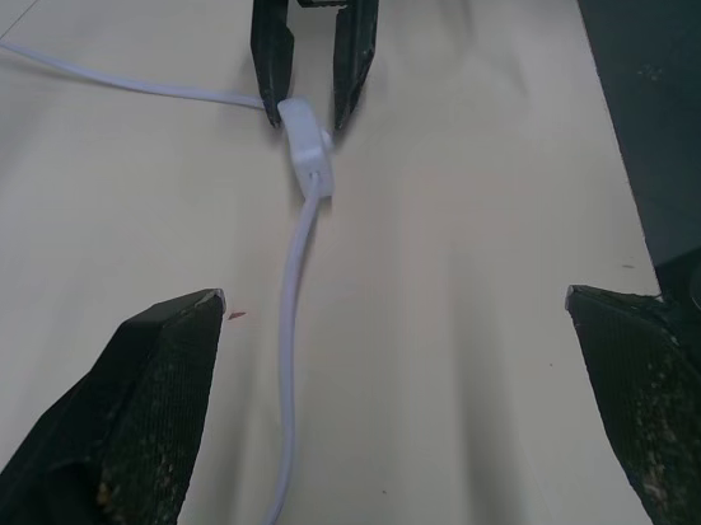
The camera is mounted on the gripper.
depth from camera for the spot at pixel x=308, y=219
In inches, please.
Its depth is about 8.8 in.
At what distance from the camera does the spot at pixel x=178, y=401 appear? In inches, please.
It's roughly 3.0 in from the lens.
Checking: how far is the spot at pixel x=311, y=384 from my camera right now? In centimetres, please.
It's 18.7 cm away.
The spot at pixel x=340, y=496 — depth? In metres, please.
Looks like 0.165 m.
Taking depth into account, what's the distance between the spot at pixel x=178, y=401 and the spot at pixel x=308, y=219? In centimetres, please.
roughly 15.2 cm
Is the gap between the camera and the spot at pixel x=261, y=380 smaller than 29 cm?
Yep.
